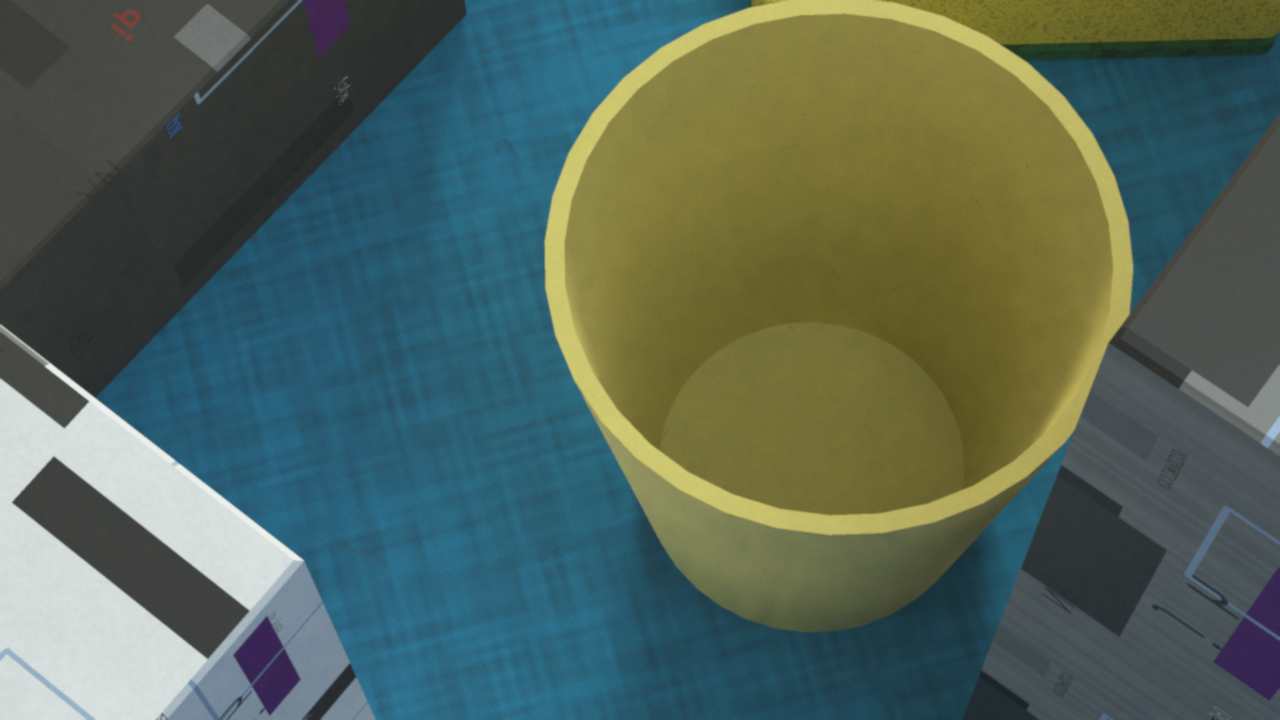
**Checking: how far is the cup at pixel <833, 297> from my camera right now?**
49.5 cm

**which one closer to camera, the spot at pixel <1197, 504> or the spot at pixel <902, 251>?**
the spot at pixel <1197, 504>

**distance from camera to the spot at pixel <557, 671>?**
48.3 cm

